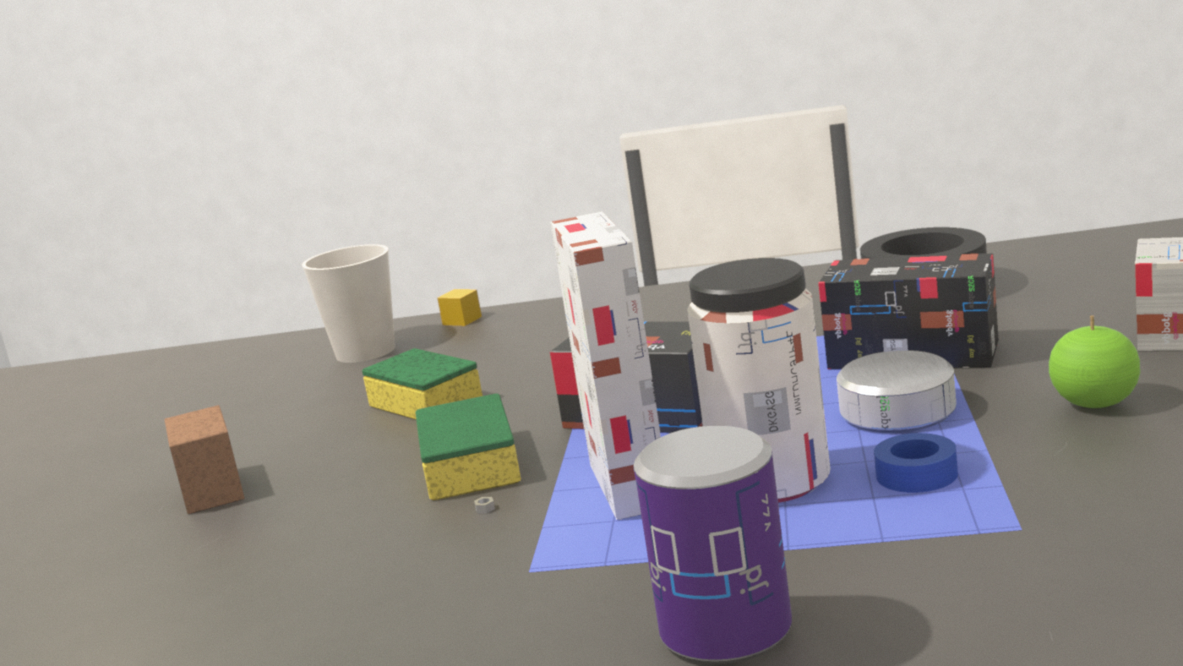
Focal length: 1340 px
the nut at (x=484, y=504) depth (from camera): 0.94 meters
the box at (x=204, y=459) or the jar at (x=762, y=363) farther away: the box
depth reading for the surface at (x=380, y=383): 1.17 meters
